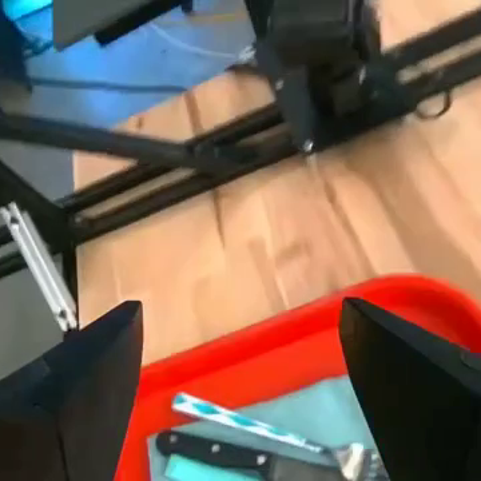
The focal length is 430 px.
Operator: sideways + vertical offset from gripper axis to the teal napkin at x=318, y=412
I need it in centimeters. A rough figure will do. Write numbers in words.
Robot: Right by eight centimetres, down by twenty centimetres.
Operator: how far forward along the tool axis is the knife at x=223, y=454 relative to the finger tips
I need it in centimeters. A rough figure will do. Write numbers in words.
Robot: Eighteen centimetres.
Operator: Compute the distance along the gripper's forward axis from the finger tips to the teal napkin. I need it in centimeters. A rough figure will do. Write numbers in words.
Robot: Eighteen centimetres.
